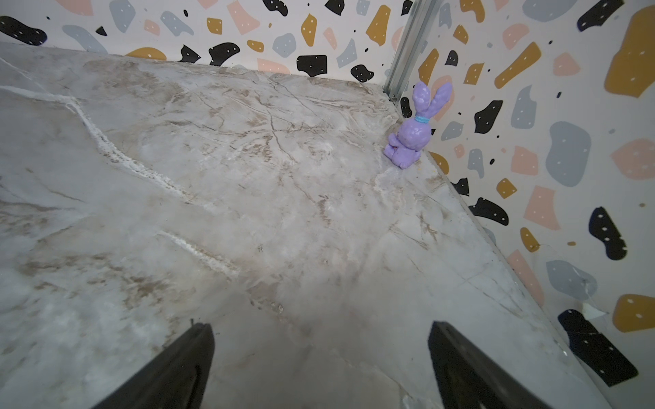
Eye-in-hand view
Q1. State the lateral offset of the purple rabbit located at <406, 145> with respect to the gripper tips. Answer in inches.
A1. 3.6 right

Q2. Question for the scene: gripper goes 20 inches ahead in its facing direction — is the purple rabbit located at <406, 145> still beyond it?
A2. no

